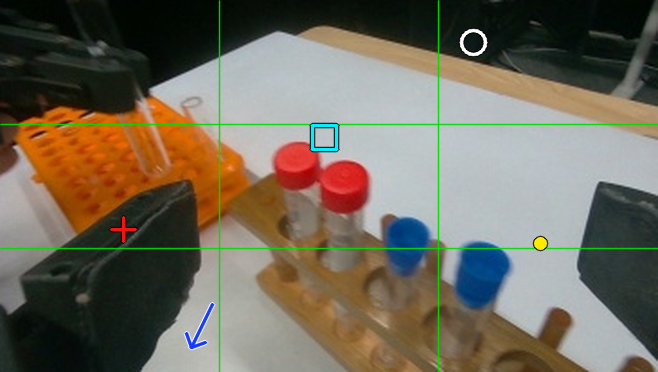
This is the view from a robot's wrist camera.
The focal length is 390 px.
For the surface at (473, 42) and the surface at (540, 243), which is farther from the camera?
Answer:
The surface at (473, 42).
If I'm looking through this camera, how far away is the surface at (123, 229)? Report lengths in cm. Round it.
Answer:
Approx. 7 cm.
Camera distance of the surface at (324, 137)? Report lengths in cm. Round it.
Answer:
Approx. 41 cm.
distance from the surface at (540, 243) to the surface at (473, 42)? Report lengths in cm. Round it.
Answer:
Approx. 152 cm.
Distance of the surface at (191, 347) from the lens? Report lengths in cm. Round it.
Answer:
Approx. 25 cm.
